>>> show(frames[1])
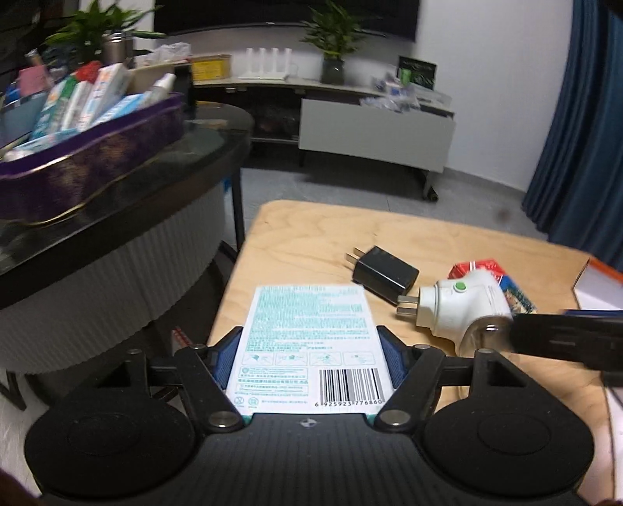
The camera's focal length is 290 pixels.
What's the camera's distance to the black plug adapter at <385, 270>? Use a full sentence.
The black plug adapter at <385, 270> lies at roughly 8.9 inches from the camera.
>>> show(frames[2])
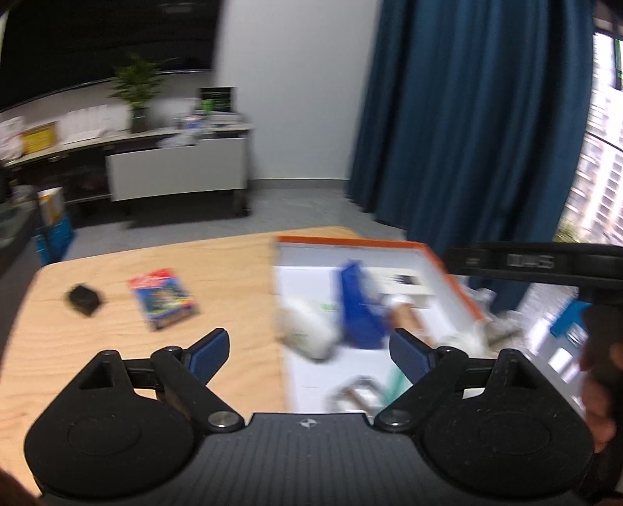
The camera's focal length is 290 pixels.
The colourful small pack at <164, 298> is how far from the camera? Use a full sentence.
In this image, the depth of the colourful small pack at <164, 298> is roughly 12.1 inches.
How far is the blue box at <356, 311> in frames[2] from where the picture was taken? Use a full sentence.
From the lens, the blue box at <356, 311> in frames[2] is about 11.0 inches away.
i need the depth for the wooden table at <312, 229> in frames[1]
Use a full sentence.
The camera's distance to the wooden table at <312, 229> in frames[1] comes out to 11.8 inches.
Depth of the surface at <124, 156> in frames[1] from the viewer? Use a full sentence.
Looking through the camera, the surface at <124, 156> in frames[1] is about 8.5 inches away.
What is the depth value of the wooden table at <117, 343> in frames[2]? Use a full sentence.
The z-distance from the camera to the wooden table at <117, 343> in frames[2] is 10.2 inches.
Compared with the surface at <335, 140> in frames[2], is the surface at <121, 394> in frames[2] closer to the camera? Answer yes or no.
yes
